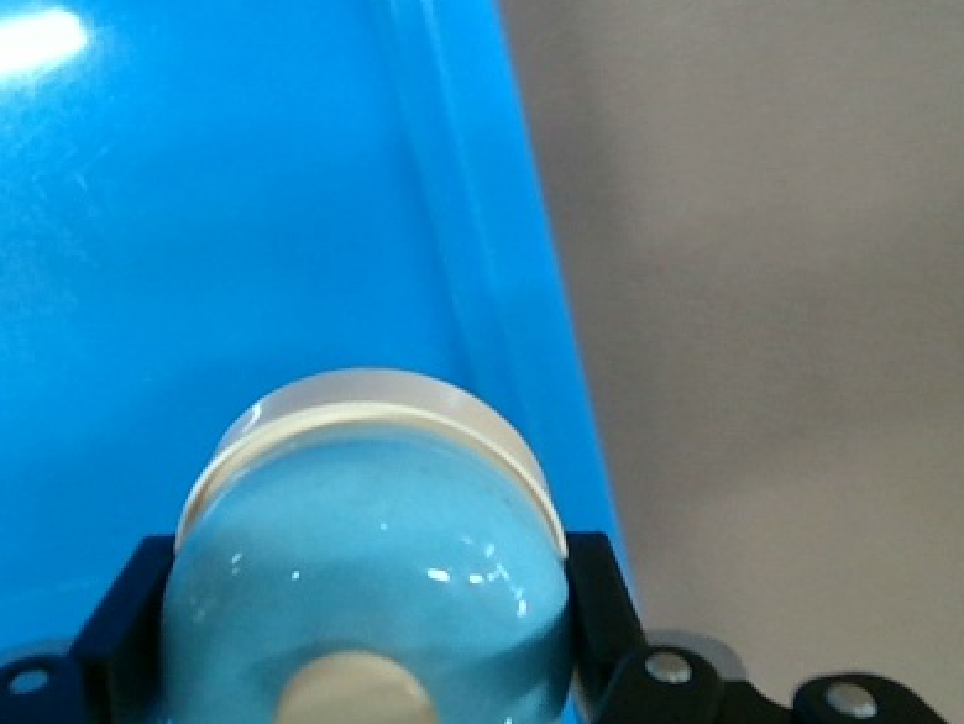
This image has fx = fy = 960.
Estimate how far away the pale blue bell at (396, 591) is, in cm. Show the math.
Actual size ~ 5.3 cm
Endpoints: (166, 591), (567, 591)
Size in the image = 567 - 166 = 401 px
Depth = focal length * actual size / size in the image = 960 * 5.3 / 401 = 12.7 cm
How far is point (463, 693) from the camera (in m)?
0.12
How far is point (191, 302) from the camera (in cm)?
22.2
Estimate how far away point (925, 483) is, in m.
0.23
